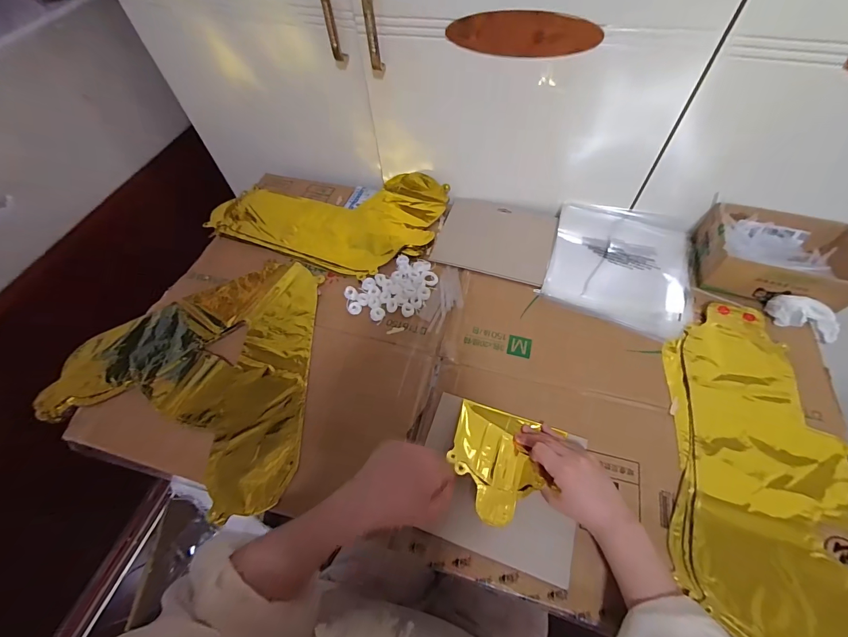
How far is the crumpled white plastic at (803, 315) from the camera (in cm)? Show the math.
Opposite edges: (766, 303), (839, 330)
Physical size ≈ 11.2 cm
Size in pixels = √((839 - 766)² + (330 - 303)²) = 78 px
Focal length ≈ 370 px
Distance = focal length × physical size / size in pixels = 370 × 11.2 / 78 = 53.1 cm
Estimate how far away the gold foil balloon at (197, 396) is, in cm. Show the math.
Opposite edges: (34, 401), (306, 399)
Physical size ≈ 39.2 cm
Size in pixels = √((306 - 34)² + (401 - 399)²) = 272 px
Distance = focal length × physical size / size in pixels = 370 × 39.2 / 272 = 53.3 cm
